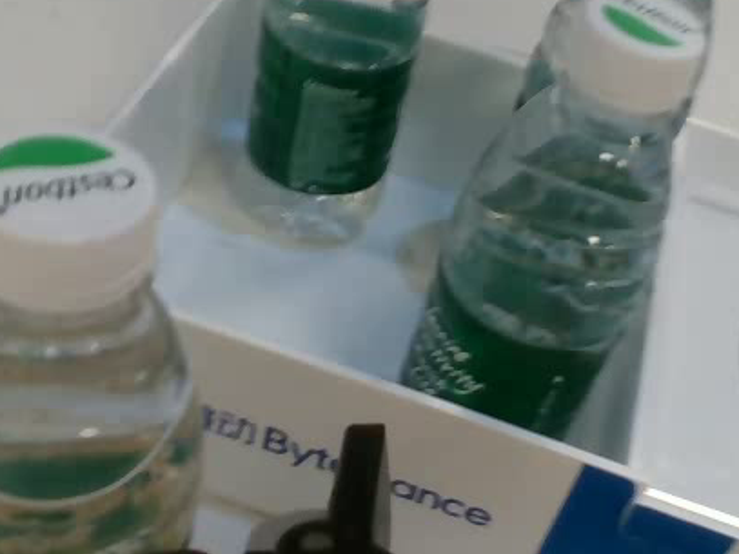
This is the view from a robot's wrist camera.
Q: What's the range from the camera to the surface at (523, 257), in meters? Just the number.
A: 0.298
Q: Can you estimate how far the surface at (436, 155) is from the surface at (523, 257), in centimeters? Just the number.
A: 20.4
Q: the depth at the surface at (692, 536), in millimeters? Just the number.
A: 315
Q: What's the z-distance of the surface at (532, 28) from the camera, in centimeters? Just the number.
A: 63.1
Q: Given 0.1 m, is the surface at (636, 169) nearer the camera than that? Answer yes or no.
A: No
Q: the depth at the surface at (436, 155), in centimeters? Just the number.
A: 49.6
